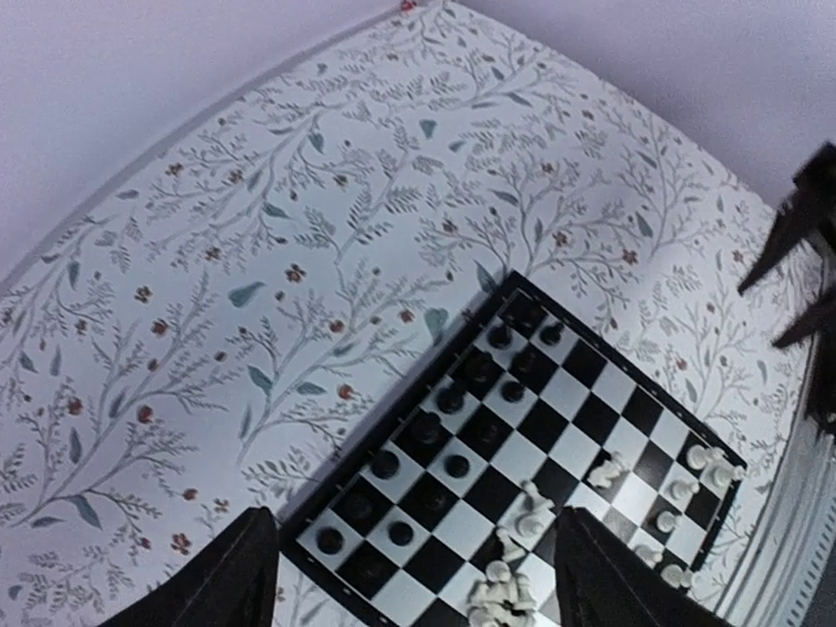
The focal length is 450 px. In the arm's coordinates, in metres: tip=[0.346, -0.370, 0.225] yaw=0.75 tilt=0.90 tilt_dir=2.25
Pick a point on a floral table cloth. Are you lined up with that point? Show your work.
Floral table cloth: at (199, 342)
Going straight down, the gripper lands at: (389, 517)
Offset right in the image ~ -0.157 m
Offset up in the image ~ 0.125 m
Image right, in the arm's axes = (cos(yaw), sin(yaw)) = (cos(0.75), sin(0.75)) = (0.732, 0.682)
Image up, in the arm's axes = (-sin(yaw), cos(yaw)) = (-0.682, 0.732)
Move = offset right * image right + offset up * image up = -0.157 * (0.732, 0.682) + 0.125 * (-0.682, 0.732) = (-0.200, -0.016) m
Target = tip + move = (0.346, -0.370) + (-0.200, -0.016) = (0.146, -0.386) m
Distance to move = sqrt((-0.200)**2 + (-0.016)**2) = 0.201 m
Lined up (within 0.02 m)? 0.201 >= 0.02, so no
